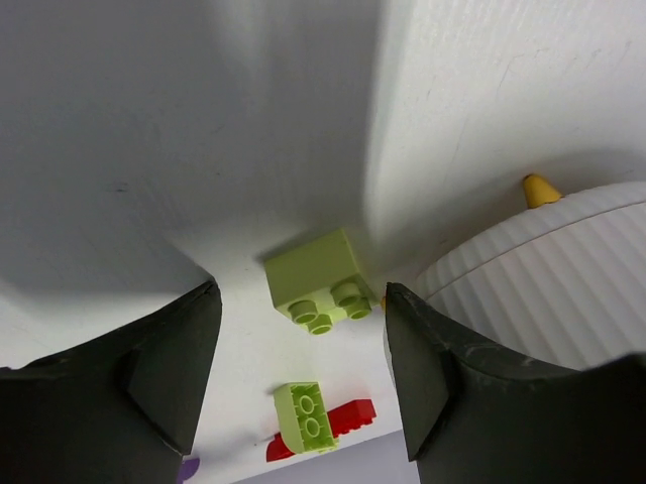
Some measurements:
Query: To slide the dish near (535, 272) away from the centre of the photo, which side of it should I push, right or left?
Result: left
Query: To get the small yellow nub near (538, 189) more centred, should the arm rotate the camera a bit left?
Result: no
Query: Hauling the small yellow nub near (538, 189) over to the red lego near (349, 414), which side of the small yellow nub near (538, 189) is the trailing side, right or left?
Result: right
Query: Measuring the red lego near (349, 414)'s sideways offset from the gripper along the camera's left-to-right axis, is it negative or positive?
Result: positive
Query: Which thirds line would the dish near (535, 272) have to cross the centre of the frame to reach: left or right?
Result: left
Query: If your eyes travel down the frame, which of the lime-green lego near (318, 277) or the small yellow nub near (538, 189) is the final one they meet?
Result: the lime-green lego
